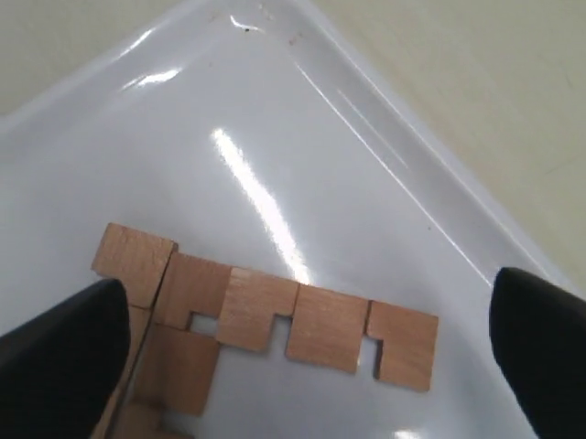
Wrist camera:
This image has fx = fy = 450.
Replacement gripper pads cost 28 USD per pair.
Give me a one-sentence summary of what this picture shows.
A close-up of a glossy white tray with flat reddish-brown pieces, some notched, laid edge to edge between two dark gripper fingers.

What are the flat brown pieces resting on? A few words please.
In a shiny white tray

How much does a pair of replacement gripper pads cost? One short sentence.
A pair costs 28 USD.

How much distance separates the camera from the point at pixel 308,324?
6.3 inches.

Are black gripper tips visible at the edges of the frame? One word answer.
Yes

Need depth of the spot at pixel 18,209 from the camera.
6.7 inches.

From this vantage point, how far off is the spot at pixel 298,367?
6.4 inches.

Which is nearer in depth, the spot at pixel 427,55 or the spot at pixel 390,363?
The spot at pixel 390,363.

